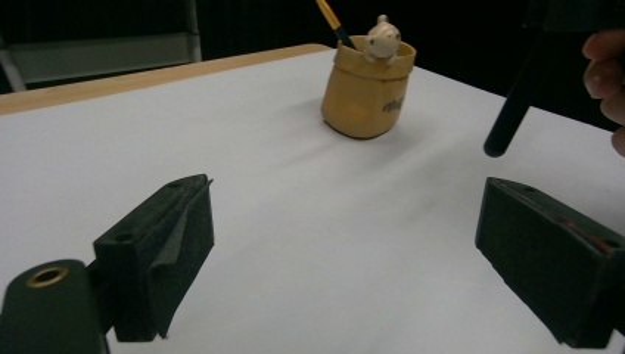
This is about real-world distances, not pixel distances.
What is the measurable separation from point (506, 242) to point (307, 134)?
23.8 cm

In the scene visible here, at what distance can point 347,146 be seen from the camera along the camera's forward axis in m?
0.30

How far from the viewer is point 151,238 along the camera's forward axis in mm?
64

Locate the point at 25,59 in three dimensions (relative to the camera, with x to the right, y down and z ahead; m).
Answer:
(-1.104, -0.452, 1.220)

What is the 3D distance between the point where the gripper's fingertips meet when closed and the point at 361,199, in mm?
130

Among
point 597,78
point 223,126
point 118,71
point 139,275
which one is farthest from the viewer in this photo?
point 118,71

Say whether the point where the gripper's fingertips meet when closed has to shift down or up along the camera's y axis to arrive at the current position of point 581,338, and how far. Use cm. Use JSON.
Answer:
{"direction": "down", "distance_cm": 2.5}

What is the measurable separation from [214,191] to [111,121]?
0.14 m

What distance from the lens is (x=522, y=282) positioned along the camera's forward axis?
7.7 centimetres

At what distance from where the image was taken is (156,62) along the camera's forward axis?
1552mm

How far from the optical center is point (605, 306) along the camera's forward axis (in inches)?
2.40

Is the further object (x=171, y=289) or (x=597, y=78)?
(x=597, y=78)

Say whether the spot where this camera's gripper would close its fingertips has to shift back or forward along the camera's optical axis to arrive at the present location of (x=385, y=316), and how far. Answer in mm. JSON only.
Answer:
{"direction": "forward", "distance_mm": 53}

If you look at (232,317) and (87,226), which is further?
(87,226)

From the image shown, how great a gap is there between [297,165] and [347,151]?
0.177 feet

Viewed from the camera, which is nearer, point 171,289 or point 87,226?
point 171,289

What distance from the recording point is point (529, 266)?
0.07m

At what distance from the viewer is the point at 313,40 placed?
1271 mm

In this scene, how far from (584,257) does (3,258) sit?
0.24 m

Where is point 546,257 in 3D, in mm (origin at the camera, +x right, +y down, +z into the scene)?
(52, 18, 71)

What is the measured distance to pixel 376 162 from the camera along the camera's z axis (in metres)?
0.28

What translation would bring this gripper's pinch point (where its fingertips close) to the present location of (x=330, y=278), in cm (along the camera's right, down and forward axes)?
(0.0, 5.0, 6.8)

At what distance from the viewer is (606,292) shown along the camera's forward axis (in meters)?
0.06

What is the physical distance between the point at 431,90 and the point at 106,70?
1.51m

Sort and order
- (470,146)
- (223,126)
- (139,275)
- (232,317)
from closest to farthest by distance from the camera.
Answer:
(139,275) < (232,317) < (223,126) < (470,146)

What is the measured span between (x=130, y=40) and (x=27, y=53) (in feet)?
1.23

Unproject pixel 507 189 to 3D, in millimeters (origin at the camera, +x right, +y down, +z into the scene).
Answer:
(51, 3, 84)
